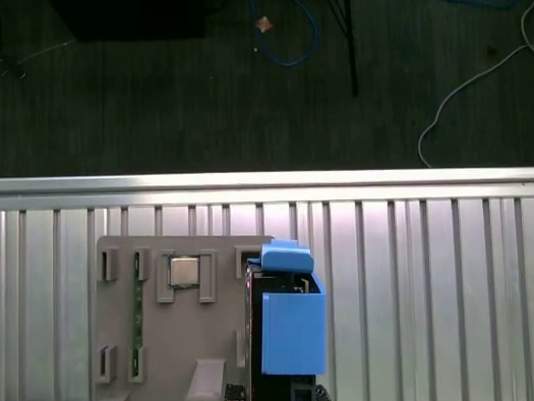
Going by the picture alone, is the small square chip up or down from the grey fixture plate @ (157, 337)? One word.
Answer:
Up
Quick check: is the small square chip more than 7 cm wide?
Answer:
No
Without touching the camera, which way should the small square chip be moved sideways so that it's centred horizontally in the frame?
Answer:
Right
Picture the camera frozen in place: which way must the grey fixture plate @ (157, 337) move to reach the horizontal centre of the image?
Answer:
Right
